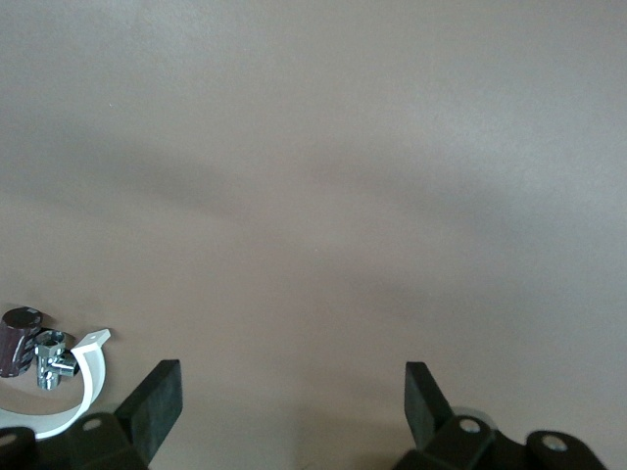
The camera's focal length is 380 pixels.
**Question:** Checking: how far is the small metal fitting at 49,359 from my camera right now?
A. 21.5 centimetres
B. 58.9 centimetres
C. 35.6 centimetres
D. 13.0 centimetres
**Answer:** C. 35.6 centimetres

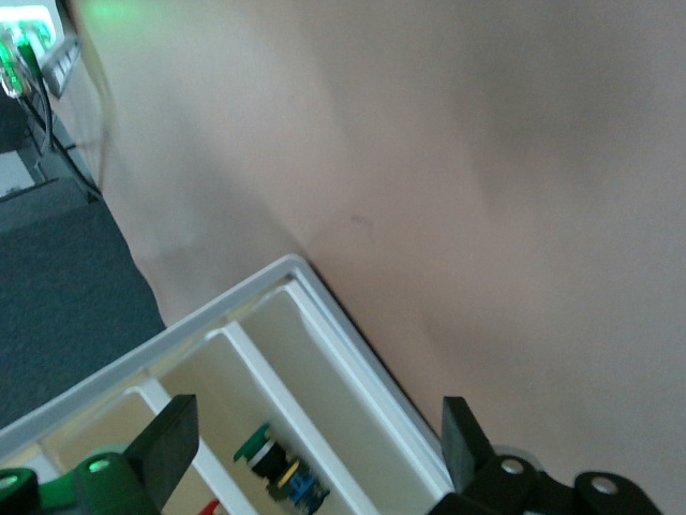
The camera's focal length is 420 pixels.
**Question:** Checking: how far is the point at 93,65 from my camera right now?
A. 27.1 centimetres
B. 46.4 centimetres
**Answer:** B. 46.4 centimetres

